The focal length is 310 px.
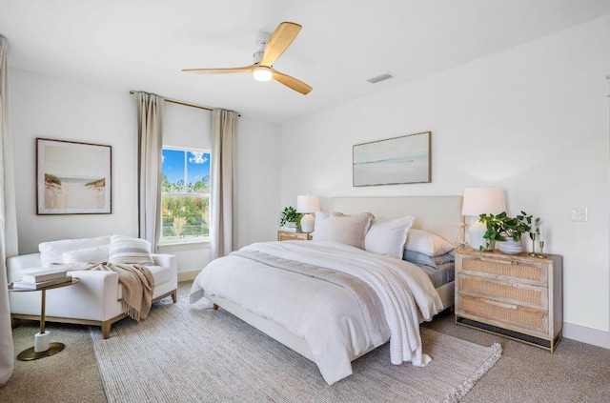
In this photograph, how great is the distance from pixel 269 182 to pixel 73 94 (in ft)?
10.1

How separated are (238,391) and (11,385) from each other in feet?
4.79

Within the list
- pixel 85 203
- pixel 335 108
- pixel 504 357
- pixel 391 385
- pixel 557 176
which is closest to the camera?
pixel 391 385

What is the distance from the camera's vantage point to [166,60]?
3.31 m

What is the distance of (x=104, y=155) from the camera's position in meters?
4.11

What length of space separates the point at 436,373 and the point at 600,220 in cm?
191

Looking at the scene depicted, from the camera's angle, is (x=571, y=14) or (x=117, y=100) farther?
(x=117, y=100)

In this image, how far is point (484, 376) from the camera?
2.11 meters

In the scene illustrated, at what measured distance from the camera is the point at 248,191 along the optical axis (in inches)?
218

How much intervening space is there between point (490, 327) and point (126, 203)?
14.9 ft

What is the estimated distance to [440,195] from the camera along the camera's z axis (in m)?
3.65

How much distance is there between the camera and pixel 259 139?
18.6 feet

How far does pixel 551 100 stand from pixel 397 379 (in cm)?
276

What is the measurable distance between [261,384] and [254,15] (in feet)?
8.99

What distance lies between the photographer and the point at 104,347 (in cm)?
254

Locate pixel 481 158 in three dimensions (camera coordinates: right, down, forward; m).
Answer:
(1.86, -0.45, 3.30)

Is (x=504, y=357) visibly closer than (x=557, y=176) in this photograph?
Yes

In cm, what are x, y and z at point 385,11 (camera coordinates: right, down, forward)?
(64, -150, 247)

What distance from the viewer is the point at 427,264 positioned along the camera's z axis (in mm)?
3146

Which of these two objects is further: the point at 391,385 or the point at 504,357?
the point at 504,357

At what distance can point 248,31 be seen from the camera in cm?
276

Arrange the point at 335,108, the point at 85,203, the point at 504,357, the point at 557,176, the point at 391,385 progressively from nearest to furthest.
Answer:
the point at 391,385
the point at 504,357
the point at 557,176
the point at 85,203
the point at 335,108

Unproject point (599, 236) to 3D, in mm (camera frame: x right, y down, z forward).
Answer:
(2433, 292, 2588)
